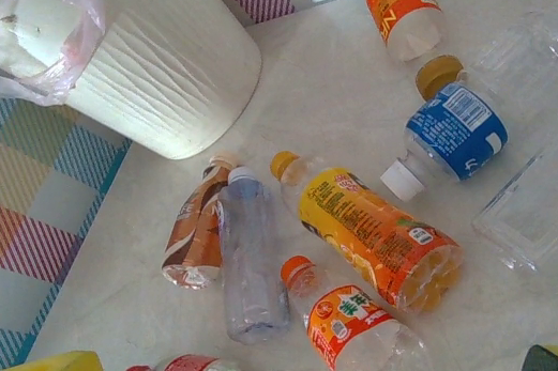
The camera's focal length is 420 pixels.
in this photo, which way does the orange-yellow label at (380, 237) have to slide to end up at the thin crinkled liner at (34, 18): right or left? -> left
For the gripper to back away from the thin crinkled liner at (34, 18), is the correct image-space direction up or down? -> down
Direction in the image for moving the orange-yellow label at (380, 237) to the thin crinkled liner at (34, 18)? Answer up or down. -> up
